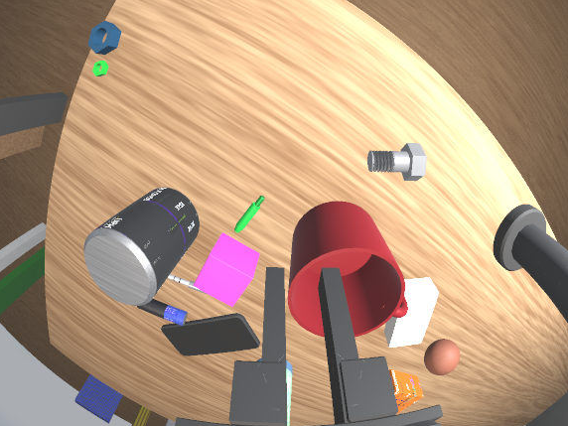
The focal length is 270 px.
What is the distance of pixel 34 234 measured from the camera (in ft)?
4.170

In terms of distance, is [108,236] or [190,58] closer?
[108,236]

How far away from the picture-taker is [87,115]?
0.786ft

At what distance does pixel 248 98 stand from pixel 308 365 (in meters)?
0.370

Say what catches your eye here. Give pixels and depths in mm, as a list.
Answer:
- plug (248, 214): 264 mm
- can (141, 245): 176 mm
- battery (165, 312): 316 mm
- bolt (400, 161): 217 mm
- block (227, 270): 246 mm
- mug (357, 270): 285 mm

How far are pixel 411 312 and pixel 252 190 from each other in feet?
0.744

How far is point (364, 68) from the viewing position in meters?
0.211

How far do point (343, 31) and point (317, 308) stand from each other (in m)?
0.256

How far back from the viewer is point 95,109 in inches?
9.33

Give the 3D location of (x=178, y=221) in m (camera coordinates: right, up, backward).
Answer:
(-0.096, -0.008, -0.232)

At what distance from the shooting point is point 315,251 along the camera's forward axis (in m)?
0.189

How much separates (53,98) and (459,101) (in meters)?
1.643

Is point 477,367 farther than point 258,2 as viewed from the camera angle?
Yes

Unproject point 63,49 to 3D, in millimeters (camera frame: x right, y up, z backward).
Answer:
(-1252, 929, -950)

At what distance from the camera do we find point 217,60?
216mm

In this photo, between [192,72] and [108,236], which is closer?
[108,236]

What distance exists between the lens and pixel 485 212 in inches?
9.97

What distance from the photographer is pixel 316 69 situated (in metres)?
0.215
